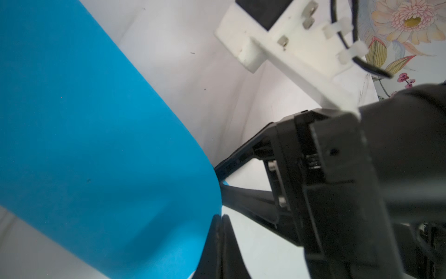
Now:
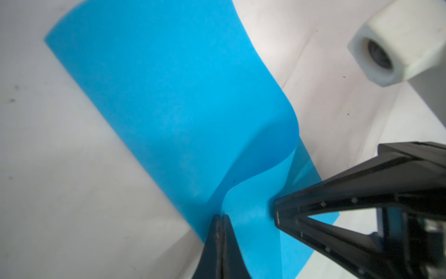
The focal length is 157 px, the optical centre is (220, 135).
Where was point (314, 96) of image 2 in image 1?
[150, 75]
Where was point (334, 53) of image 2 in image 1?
[173, 29]
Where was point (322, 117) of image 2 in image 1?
[168, 96]
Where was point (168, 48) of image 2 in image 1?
out of view
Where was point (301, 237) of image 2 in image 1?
moved
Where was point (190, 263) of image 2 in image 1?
out of view
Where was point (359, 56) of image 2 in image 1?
moved
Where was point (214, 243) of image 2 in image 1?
on the gripper
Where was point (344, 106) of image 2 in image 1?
[198, 81]
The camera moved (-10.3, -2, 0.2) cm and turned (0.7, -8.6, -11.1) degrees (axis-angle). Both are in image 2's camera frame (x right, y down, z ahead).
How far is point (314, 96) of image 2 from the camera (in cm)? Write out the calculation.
Match in image 1: (150, 75)
Lens distortion: small
Corrected for the turn = (150, 75) rotated by (-0.7, 8.6, 11.1) degrees = (189, 70)
Shift in x = 189 − 314 = -125 px
Pixels from centre = 189 − 220 = -31 px
Depth = (focal length × move right − pixels from centre × move ahead) / shift = (157 × (-10.3) − (-31) × 0.2) / (-125) = (-1617.1 − (-6.2)) / (-125) = -1610.9 / (-125) = 12.9 cm
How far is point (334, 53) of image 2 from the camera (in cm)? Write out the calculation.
Match in image 1: (173, 29)
Lens distortion: small, but non-square pixels can throw off triangulation
Depth ≈ 13.6 cm
